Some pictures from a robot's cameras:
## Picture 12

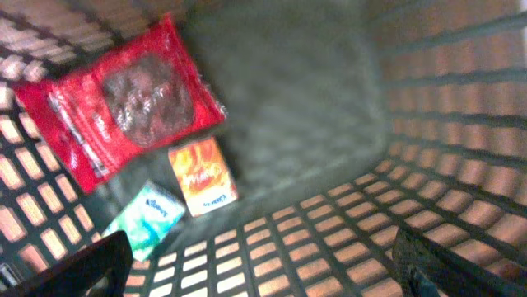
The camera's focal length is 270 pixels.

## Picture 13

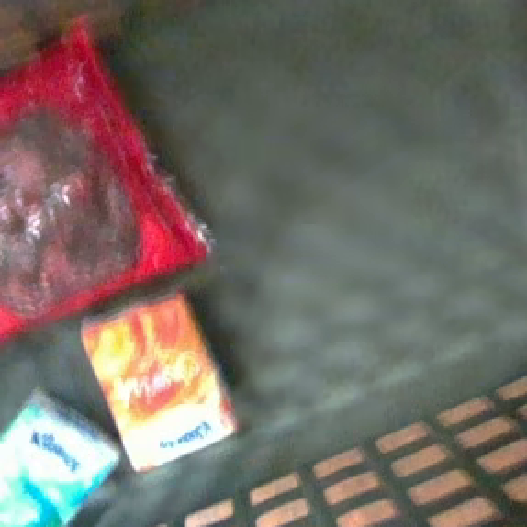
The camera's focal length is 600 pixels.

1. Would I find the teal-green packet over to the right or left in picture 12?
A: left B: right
A
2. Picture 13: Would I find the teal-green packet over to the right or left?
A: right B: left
B
